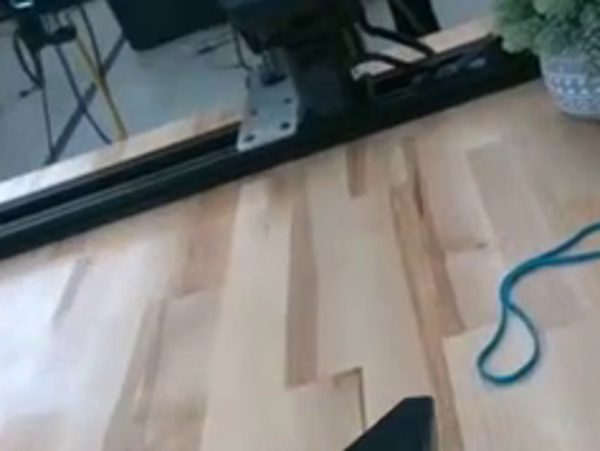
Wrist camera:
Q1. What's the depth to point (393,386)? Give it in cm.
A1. Roughly 40.0 centimetres.

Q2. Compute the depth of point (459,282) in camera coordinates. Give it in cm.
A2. Roughly 45.2 centimetres.

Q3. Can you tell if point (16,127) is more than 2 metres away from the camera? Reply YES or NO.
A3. YES.

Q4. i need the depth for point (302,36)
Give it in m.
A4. Roughly 0.649 metres.

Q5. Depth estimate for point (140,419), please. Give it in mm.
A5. Roughly 463 millimetres.

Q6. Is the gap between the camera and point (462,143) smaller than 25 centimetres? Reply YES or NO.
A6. NO.

